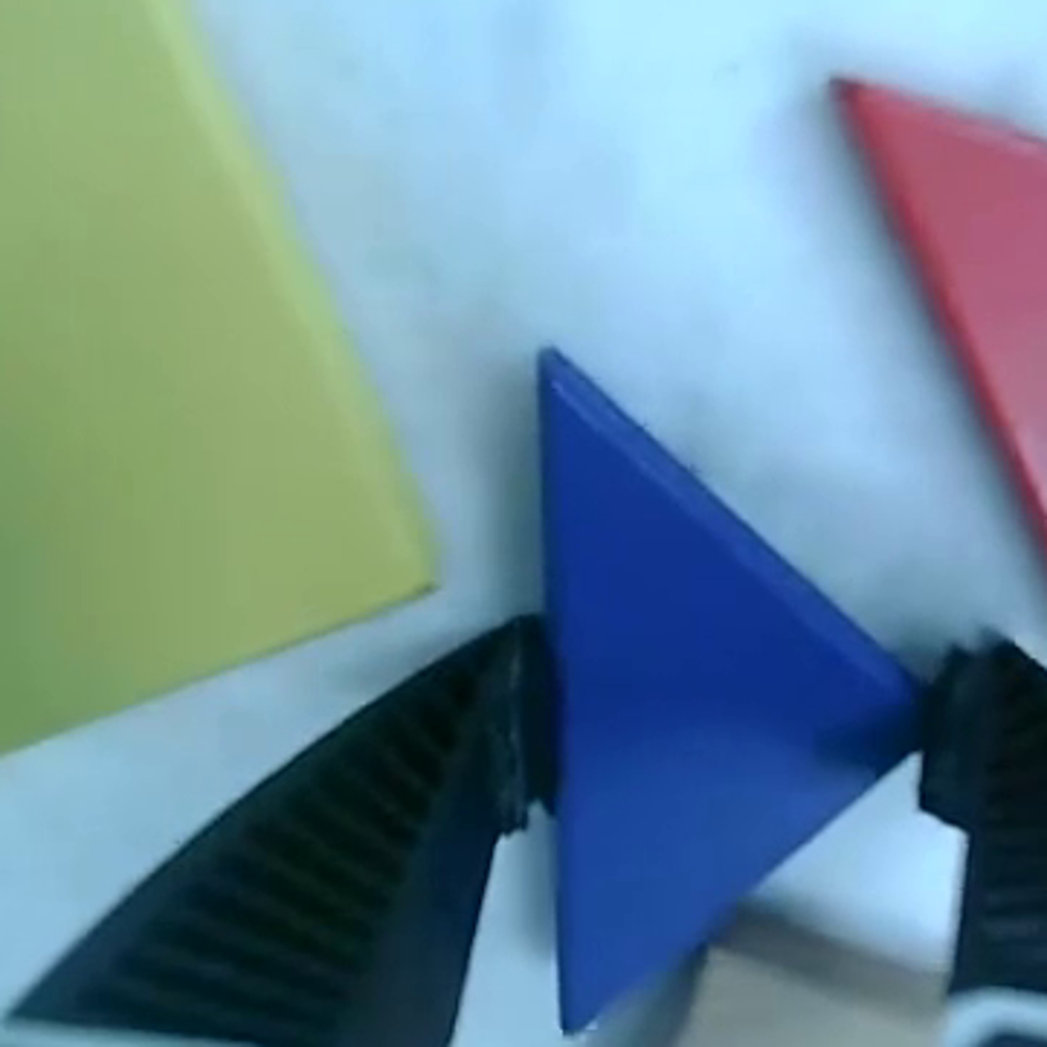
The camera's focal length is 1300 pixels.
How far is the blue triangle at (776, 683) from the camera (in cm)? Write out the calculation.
True size ≈ 3.0 cm
Edge pixels: (561, 691), (912, 679)
Apparent size = √((912 - 561)² + (691 - 679)²) = 351 px
Distance from the camera = focal length · true size / apparent size = 1300 · 3.0 / 351 = 11.1 cm
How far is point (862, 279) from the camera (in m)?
0.11
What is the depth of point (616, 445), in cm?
10.5
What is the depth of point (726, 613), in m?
0.11
